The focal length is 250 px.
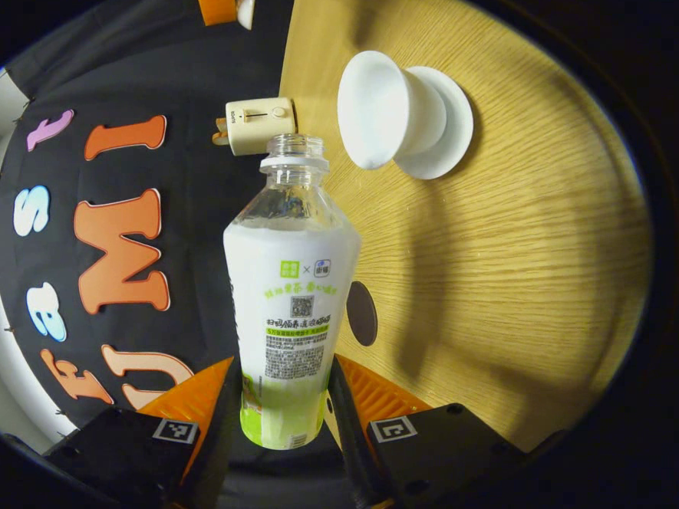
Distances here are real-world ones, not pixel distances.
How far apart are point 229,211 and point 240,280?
595mm

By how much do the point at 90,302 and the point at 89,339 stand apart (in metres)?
0.160

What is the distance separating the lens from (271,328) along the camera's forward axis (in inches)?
3.42

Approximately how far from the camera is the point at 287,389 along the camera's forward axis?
3.80 inches

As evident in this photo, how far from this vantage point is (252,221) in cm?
8.2

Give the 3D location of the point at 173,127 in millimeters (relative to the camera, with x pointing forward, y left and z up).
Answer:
(525, 476, 457)

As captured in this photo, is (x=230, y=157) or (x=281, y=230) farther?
(x=230, y=157)

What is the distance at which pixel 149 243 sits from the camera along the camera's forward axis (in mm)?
503

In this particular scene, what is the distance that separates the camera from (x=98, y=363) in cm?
42.0

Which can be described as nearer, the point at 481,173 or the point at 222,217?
the point at 481,173

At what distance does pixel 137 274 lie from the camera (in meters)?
0.486

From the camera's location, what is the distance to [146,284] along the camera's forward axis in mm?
495

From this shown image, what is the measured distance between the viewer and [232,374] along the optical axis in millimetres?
104

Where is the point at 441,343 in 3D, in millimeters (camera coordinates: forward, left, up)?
(183, -91, -83)

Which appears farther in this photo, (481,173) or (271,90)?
(271,90)

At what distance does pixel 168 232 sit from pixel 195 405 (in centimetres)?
61.9

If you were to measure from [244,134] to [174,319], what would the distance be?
0.566 metres

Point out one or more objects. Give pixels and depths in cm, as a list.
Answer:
- bottle (289, 299): 8.3 cm
